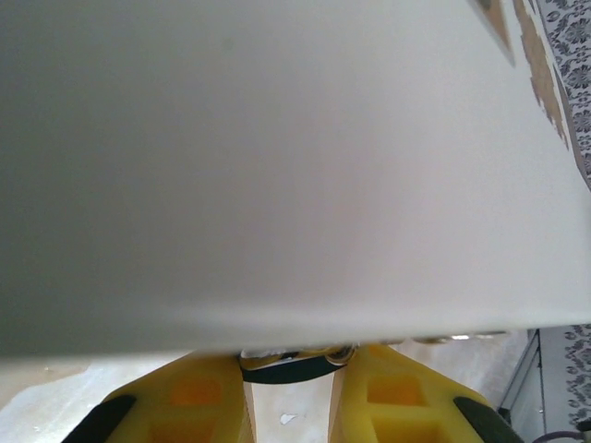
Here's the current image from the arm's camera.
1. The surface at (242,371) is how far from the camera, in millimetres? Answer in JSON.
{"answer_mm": 74}
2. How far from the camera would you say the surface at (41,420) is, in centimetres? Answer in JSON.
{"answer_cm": 10.8}
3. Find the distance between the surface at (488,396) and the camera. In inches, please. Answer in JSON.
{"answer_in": 16.1}
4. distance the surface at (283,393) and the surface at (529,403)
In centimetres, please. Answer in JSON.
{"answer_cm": 55.0}
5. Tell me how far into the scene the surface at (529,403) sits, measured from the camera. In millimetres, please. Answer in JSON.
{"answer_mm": 544}
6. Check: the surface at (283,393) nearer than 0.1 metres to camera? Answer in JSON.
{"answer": false}
